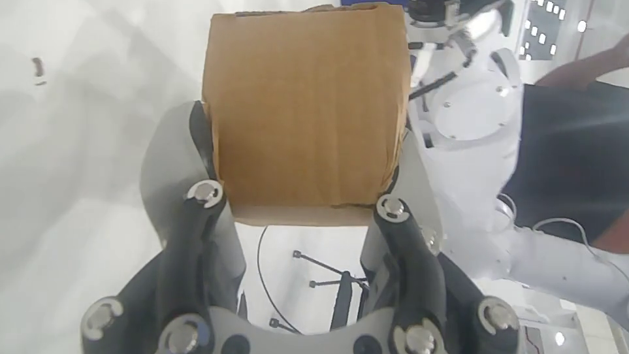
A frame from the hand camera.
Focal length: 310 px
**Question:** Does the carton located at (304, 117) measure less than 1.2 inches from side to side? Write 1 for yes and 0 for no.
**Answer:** 0

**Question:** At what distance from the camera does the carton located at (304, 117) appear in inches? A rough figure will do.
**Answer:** approx. 4 inches

